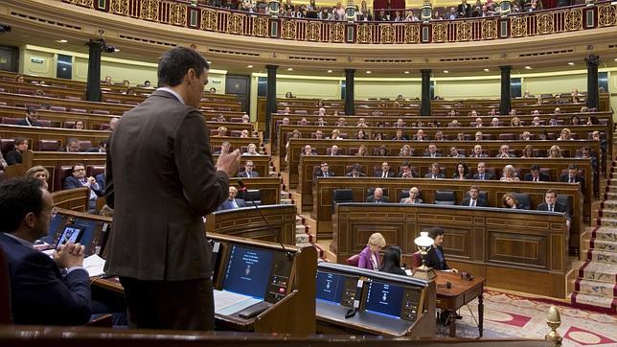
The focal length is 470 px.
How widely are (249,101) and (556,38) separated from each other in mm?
9692

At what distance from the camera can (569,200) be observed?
248 inches

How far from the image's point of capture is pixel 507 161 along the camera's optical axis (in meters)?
7.64

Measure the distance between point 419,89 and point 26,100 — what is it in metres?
13.0

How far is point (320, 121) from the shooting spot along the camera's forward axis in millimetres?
11633

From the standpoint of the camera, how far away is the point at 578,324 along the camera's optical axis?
15.4 feet

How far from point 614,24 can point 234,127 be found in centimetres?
930

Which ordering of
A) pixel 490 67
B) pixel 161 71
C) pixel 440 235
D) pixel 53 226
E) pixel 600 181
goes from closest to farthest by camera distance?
pixel 161 71 < pixel 53 226 < pixel 440 235 < pixel 600 181 < pixel 490 67

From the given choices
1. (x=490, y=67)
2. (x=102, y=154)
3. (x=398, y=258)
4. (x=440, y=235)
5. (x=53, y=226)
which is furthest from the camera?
(x=490, y=67)

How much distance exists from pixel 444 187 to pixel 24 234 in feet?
21.1

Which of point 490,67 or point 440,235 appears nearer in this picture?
point 440,235

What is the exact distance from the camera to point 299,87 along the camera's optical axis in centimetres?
1756

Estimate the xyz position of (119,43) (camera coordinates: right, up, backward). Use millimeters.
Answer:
(-4676, 3208, -11586)

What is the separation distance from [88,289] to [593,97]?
13.2m

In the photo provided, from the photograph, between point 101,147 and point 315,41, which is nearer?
point 101,147

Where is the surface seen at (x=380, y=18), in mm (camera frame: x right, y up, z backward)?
(2201, 4708, -14266)

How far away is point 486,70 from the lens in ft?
45.6

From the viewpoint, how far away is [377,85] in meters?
17.7

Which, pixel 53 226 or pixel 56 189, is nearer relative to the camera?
pixel 53 226

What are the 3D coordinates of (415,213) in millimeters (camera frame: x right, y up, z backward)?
(1469, -547, -6445)

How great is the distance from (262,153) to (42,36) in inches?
233

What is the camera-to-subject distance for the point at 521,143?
849 centimetres

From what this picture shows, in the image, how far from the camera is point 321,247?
699cm
